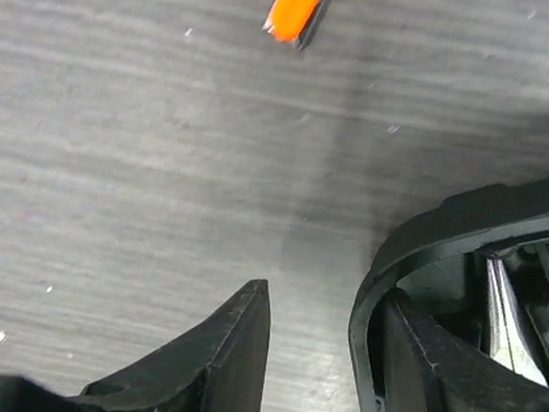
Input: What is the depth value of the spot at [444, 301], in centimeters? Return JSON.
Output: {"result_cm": 13.7}
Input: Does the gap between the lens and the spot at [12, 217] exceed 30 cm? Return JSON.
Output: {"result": false}
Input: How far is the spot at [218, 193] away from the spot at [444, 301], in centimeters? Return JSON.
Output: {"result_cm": 7.2}
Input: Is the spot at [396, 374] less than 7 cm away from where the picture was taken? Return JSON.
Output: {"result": false}
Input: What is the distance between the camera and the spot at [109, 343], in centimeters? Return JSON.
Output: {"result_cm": 19.0}
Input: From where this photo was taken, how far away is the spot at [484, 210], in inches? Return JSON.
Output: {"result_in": 4.8}
